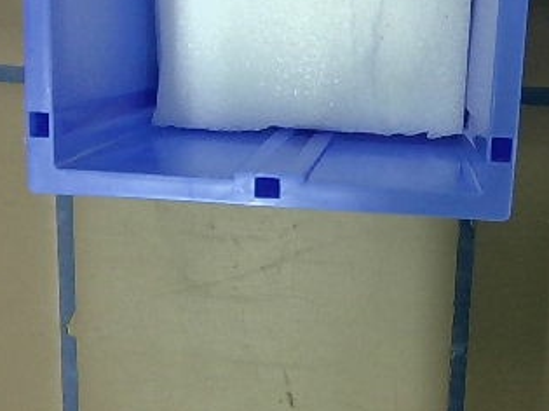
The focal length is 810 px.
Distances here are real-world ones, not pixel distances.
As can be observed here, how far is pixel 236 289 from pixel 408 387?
12.2 centimetres

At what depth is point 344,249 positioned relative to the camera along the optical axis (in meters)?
0.481

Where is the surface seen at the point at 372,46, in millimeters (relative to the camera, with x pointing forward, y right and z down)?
(421, 51, -84)

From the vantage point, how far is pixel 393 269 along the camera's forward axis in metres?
0.479

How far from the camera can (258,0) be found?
424mm

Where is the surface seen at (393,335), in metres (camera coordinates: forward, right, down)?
(0.488, 0.072, 0.079)

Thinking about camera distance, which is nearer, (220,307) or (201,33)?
(201,33)

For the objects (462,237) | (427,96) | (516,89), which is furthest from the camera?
(462,237)

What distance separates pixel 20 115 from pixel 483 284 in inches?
11.45

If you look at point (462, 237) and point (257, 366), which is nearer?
point (462, 237)

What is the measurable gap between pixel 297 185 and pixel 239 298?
17.9cm

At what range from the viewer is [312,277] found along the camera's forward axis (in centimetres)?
48.8

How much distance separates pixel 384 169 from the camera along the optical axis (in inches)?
14.47

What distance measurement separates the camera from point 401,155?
397 mm

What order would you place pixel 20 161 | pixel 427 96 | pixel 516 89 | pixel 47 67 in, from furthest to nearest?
pixel 20 161, pixel 427 96, pixel 47 67, pixel 516 89

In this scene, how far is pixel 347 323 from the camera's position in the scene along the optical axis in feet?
1.610

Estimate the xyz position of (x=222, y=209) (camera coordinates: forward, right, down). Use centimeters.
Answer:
(48.7, -3.1, 0.3)

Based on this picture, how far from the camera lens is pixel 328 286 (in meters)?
0.488

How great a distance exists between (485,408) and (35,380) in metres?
0.280

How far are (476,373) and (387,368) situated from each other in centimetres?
5.4

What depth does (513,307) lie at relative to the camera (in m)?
0.473

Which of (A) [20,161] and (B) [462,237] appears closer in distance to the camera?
(B) [462,237]
